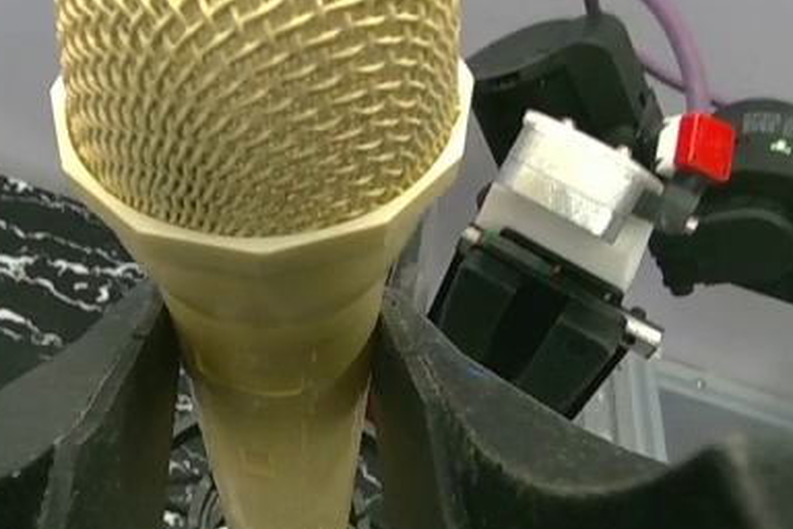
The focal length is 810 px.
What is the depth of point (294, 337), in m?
0.106
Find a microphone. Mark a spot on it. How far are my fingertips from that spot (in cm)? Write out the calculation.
Where the fingertips would meet: pixel (276, 302), depth ≈ 14.9 cm
Microphone: pixel (263, 94), depth ≈ 7.5 cm
Forward = object depth - fingertip depth = 7.5 - 14.9 = -7.4 cm
Right of the fingertips ≈ 0.0 cm
Down from the fingertips ≈ -2.8 cm
Total distance = √(forward² + right² + down²) = √((-7.4)² + 0.0² + (-2.8)²) = 7.9 cm
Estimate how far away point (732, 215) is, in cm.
30.7
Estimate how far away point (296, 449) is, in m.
0.143
